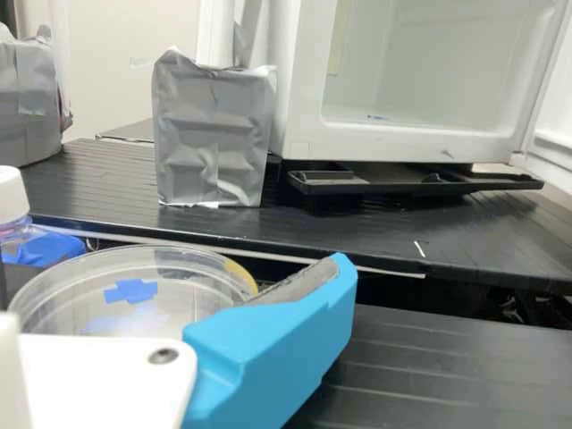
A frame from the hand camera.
distance from the surface at (x=172, y=206) to the surface at (x=491, y=338) is roughly 0.251 m
Of the surface at (x=197, y=60) and the surface at (x=258, y=196), the one with the larger depth is the surface at (x=258, y=196).
The surface at (x=80, y=143) appears at a camera distance of 0.508 m.
The surface at (x=172, y=206) is at a depth of 0.330 m.
As the crow flies, the surface at (x=483, y=242) to the surface at (x=258, y=196) is 0.189 m.
From the lens, the surface at (x=485, y=250) is about 0.300 m away.
Between the surface at (x=197, y=60) and the surface at (x=80, y=143), the distance is 0.294 m.
The surface at (x=491, y=338) appears at a camera distance of 0.182 m.
